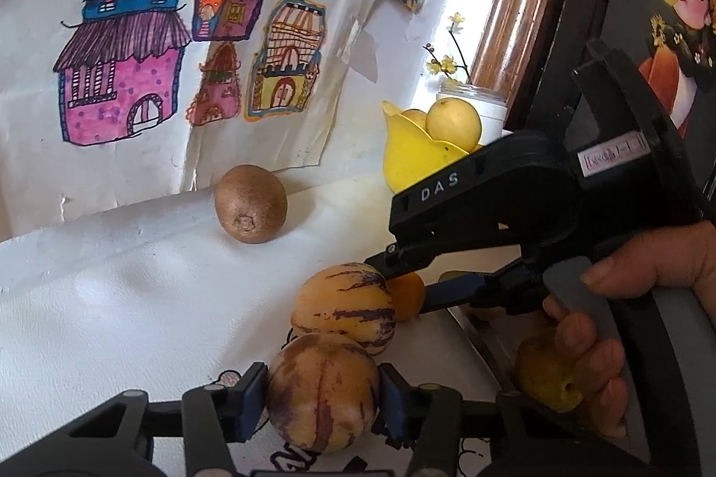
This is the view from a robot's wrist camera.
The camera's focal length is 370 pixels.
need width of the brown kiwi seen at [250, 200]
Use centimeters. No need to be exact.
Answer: 5 centimeters
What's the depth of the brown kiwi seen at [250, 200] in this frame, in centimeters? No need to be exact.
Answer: 24 centimeters
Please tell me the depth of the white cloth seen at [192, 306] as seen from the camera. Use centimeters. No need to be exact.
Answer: 20 centimeters
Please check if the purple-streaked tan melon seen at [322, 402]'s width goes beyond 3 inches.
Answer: no
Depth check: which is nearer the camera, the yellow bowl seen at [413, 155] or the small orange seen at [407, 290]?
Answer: the small orange
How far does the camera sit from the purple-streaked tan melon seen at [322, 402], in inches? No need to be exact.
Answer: 5 inches
